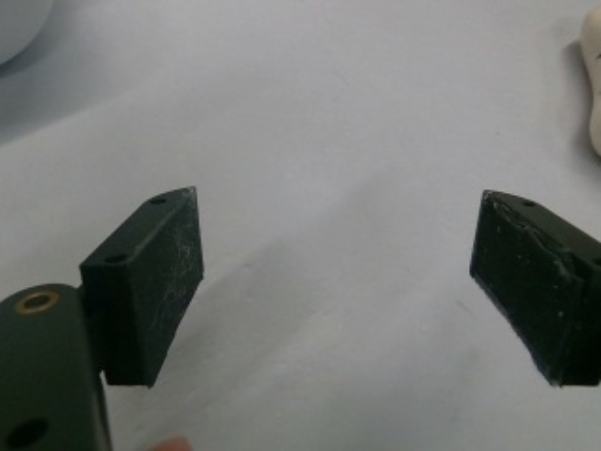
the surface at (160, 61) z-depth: 16.6 centimeters.
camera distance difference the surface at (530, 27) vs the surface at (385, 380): 7.9 centimeters.
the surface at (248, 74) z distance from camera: 17.0 centimeters.
